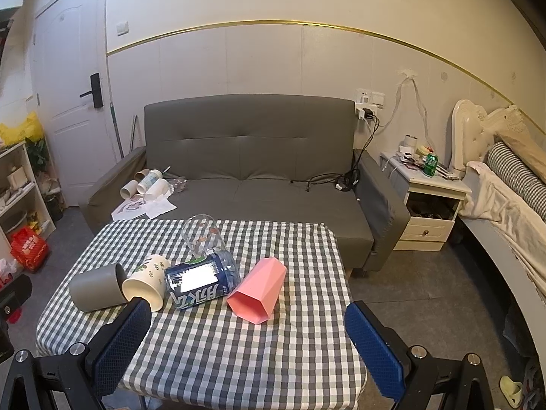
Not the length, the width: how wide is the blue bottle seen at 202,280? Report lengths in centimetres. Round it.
7 centimetres.
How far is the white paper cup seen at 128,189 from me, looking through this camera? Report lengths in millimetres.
1082 millimetres.
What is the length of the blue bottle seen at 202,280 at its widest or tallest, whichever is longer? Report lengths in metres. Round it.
0.11 metres.
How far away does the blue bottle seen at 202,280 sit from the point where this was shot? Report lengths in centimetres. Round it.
33 centimetres.
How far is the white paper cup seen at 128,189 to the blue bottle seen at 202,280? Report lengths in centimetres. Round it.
98 centimetres.
